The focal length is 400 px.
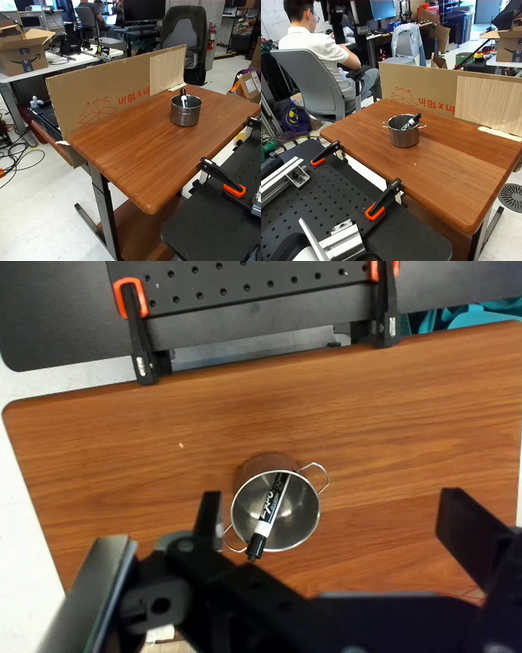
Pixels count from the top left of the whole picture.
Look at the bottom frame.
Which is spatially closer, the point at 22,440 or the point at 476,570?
the point at 476,570

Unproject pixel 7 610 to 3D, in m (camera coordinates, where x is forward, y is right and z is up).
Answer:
(1.370, -0.867, -0.526)

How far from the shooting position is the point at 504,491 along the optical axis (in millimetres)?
497

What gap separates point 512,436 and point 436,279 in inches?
8.08

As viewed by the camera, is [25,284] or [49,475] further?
[49,475]

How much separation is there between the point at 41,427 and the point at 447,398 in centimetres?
46.1

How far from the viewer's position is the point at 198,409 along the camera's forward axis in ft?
1.48

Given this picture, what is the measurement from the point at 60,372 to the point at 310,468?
3.067ft

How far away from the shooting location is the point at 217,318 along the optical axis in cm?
43.9

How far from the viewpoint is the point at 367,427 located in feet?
1.52

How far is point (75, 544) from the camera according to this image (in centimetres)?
49.5

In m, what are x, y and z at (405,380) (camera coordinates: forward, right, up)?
(0.451, 0.163, 0.086)

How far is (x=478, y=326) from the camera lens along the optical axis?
1.479 feet

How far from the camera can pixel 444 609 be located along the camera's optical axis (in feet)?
0.28

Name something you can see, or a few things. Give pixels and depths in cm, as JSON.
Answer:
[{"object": "reddish-brown table", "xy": [403, 414], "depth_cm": 46.2}, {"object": "silver pot", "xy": [304, 511], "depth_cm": 47.3}, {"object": "marker", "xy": [270, 505], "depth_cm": 46.1}]

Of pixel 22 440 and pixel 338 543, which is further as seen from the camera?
pixel 338 543

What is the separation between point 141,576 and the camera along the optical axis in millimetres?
107

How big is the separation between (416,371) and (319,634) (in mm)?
430
